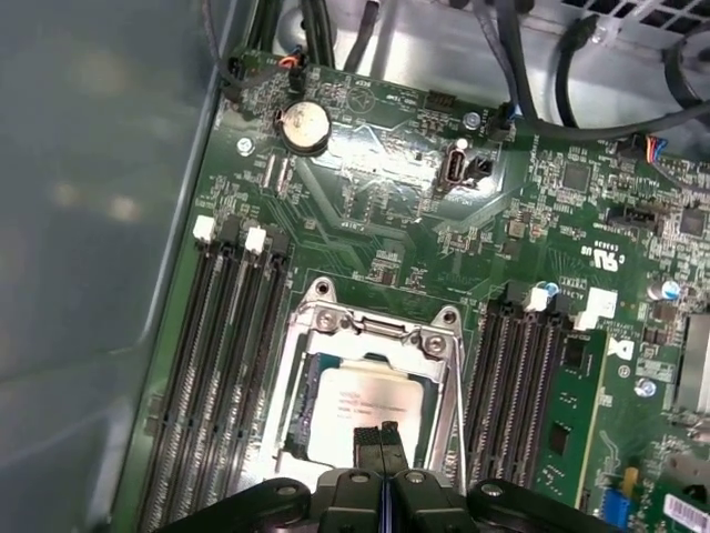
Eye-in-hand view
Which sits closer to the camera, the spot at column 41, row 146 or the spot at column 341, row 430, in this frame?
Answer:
That would be the spot at column 41, row 146.
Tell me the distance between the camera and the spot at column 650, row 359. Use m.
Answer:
Around 0.194 m.
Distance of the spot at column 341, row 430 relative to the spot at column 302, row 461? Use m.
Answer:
They're about 0.019 m apart.
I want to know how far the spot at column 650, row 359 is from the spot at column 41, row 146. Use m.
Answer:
Around 0.234 m.
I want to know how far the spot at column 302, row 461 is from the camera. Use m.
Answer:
About 0.173 m.
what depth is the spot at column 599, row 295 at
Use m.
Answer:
Around 0.194 m.
